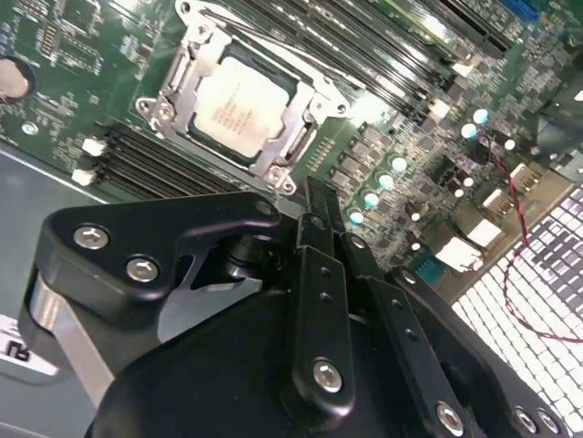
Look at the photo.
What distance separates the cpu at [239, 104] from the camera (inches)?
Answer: 7.7 inches
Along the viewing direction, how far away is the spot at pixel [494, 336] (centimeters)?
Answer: 18.5 centimeters
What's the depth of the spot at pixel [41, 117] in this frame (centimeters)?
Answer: 20.7 centimeters
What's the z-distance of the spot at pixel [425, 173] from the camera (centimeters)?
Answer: 22.1 centimeters
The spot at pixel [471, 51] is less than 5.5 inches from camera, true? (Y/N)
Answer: N
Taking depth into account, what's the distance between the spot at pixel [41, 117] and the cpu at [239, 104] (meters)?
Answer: 0.117 meters
